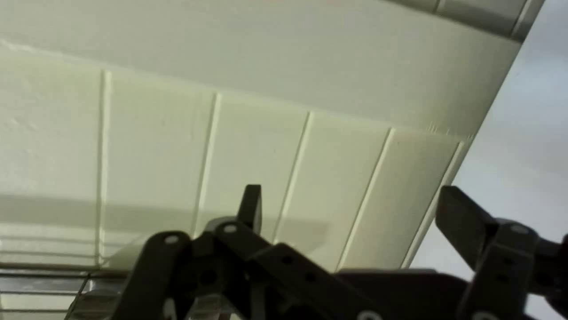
Prompt: I'd like to know how much farther the spot at pixel (433, 156) is than the spot at pixel (178, 118) from where the camera is.
Response: About 6.4 centimetres.

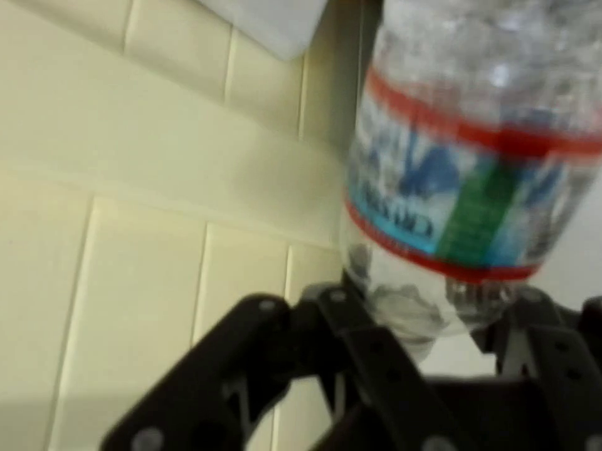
Prompt: I'd like to know how much farther the spot at pixel (347, 76) is than the spot at pixel (291, 128) from where the camera is.
Response: About 7.3 centimetres.

